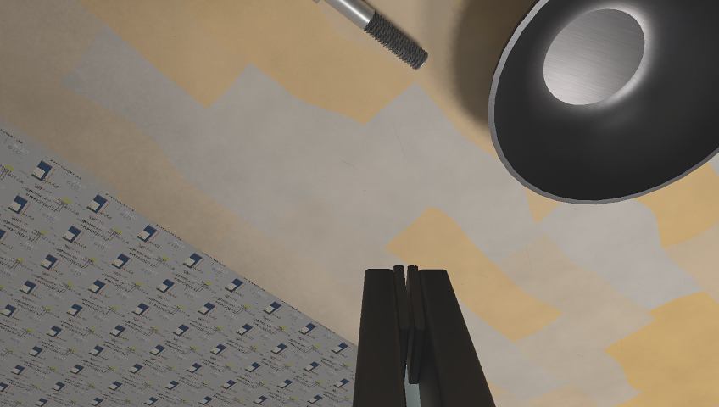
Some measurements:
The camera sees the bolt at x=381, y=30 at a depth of 254mm.
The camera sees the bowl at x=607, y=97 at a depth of 288mm.
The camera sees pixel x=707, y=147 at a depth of 261mm.
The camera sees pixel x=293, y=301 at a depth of 398mm.
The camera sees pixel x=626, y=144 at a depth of 288mm.
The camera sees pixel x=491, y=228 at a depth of 353mm.
